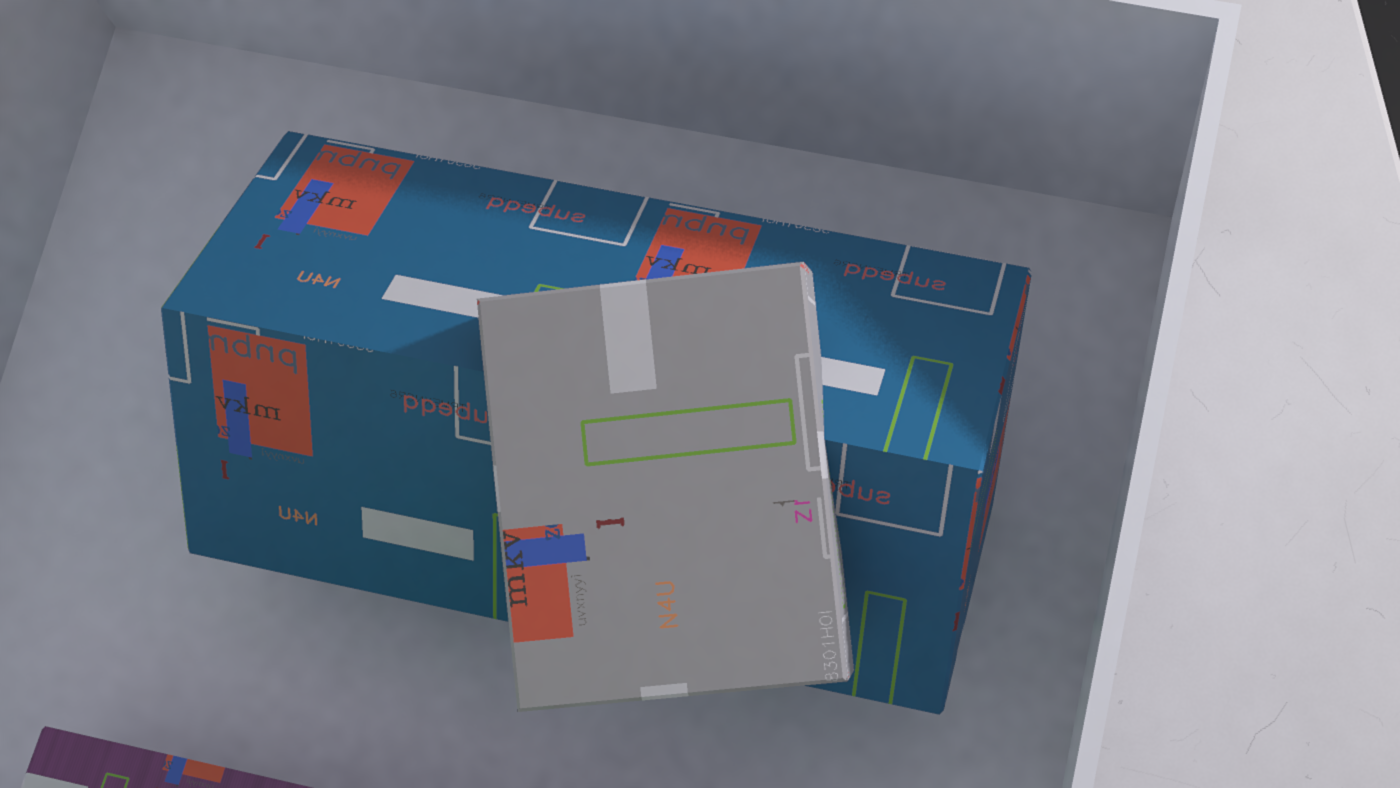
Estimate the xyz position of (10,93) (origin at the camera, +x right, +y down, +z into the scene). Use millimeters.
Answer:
(-175, -76, 621)

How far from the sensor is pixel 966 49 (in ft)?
1.842

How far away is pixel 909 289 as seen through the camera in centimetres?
55.7

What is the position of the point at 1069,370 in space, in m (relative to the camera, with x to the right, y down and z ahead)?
(0.094, -0.006, 0.620)

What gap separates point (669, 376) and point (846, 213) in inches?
5.62

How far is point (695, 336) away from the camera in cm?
50.9

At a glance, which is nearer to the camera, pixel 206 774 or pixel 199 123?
pixel 206 774

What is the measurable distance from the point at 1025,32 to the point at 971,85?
0.036 m

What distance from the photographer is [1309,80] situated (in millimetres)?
640

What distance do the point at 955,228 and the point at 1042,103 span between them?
0.202 ft

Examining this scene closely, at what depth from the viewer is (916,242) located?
0.634 metres

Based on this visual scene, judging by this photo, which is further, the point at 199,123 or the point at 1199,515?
the point at 199,123

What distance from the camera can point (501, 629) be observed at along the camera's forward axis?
2.017ft

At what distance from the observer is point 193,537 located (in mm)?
580

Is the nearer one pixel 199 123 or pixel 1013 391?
pixel 1013 391

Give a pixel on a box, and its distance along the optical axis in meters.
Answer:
(664, 488), 0.509 meters

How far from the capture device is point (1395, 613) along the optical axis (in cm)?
59.7

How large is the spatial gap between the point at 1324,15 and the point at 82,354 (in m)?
0.340
